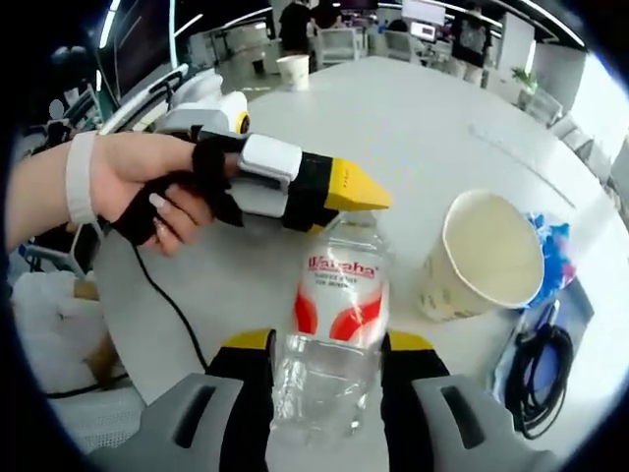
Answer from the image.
The distance from the camera to the spot at pixel (452, 241) comes out to 11.5 centimetres.
The distance from the camera to the spot at pixel (489, 298) is 6.5 centimetres.
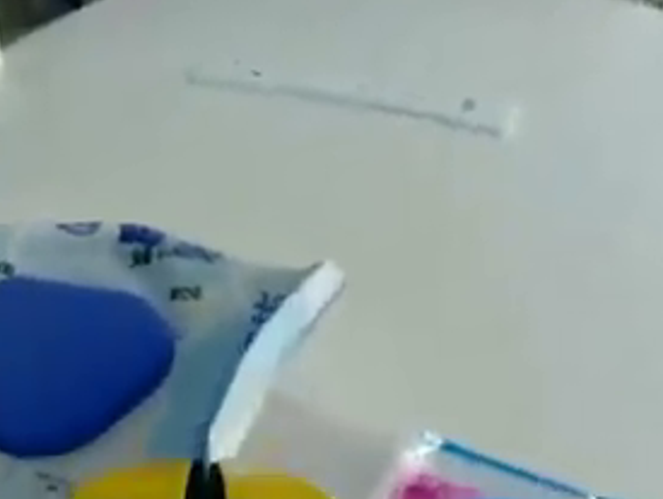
The distance from the camera to the spot at pixel (399, 155) comes out to 34.6 centimetres.
The distance from the camera to the spot at pixel (261, 78) is 44.9 centimetres.
